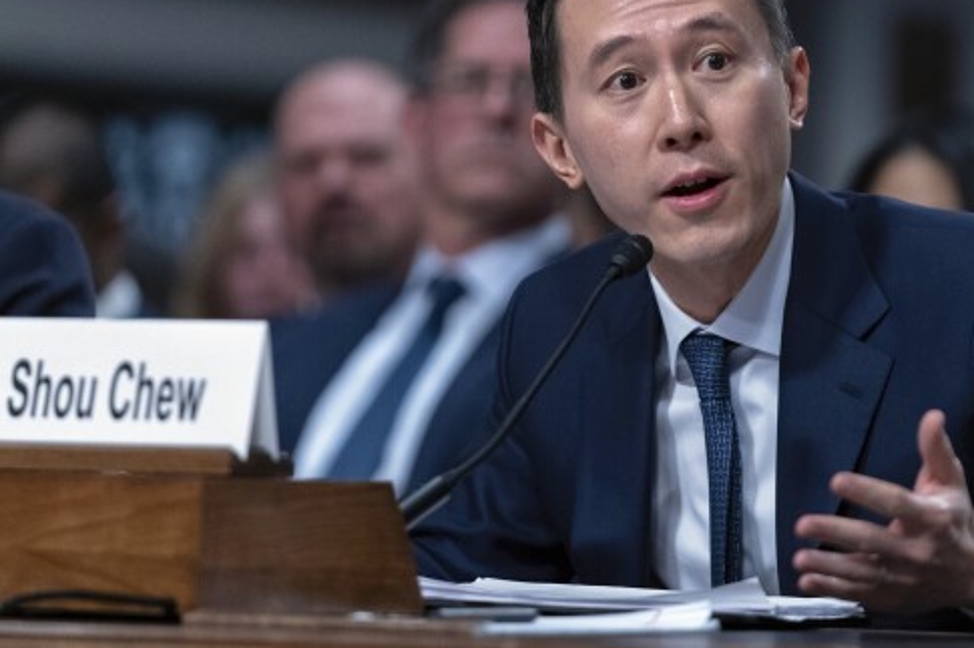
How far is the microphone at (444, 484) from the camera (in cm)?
415.2
